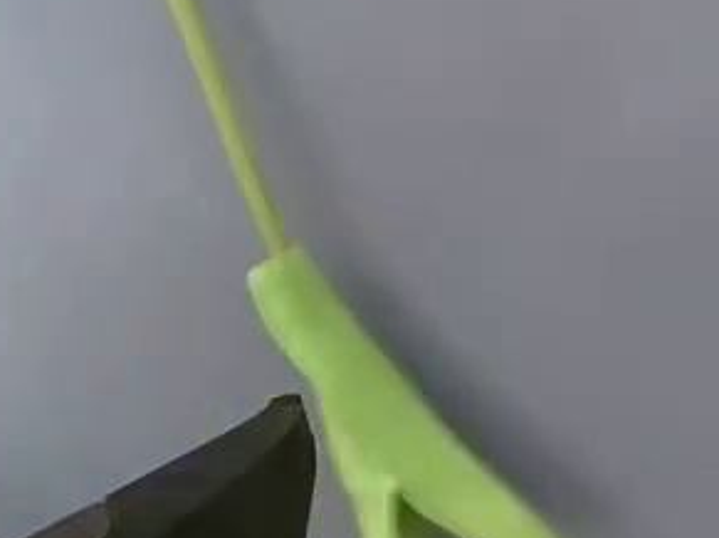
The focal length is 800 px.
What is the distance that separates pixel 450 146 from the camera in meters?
0.172

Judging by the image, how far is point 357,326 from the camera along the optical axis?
0.598 feet

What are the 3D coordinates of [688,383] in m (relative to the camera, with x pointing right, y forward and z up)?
(0.072, 0.165, -0.025)

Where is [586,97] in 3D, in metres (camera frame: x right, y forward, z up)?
(0.047, 0.162, 0.036)

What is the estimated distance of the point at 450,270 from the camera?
0.177m

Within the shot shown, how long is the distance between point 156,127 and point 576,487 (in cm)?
12.6

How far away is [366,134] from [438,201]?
21 mm

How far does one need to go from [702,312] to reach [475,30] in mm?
77

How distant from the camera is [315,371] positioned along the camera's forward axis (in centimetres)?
17.9

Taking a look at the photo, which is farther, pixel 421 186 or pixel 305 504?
pixel 421 186

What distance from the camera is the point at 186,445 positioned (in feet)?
0.667

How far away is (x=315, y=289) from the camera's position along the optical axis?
182 mm

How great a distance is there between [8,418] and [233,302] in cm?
7.0

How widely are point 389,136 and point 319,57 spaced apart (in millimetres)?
22

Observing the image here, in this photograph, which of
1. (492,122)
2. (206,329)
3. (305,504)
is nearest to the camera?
(305,504)

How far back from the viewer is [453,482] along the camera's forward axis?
0.565ft

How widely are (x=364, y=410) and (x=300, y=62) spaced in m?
0.077

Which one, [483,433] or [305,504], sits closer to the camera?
[305,504]

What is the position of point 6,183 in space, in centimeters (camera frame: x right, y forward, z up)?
(-8.2, 20.5, 2.0)

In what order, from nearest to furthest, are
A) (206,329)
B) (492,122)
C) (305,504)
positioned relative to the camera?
(305,504), (492,122), (206,329)

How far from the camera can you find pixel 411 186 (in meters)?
0.176

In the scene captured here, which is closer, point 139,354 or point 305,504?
point 305,504

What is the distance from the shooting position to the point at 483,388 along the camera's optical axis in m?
0.179
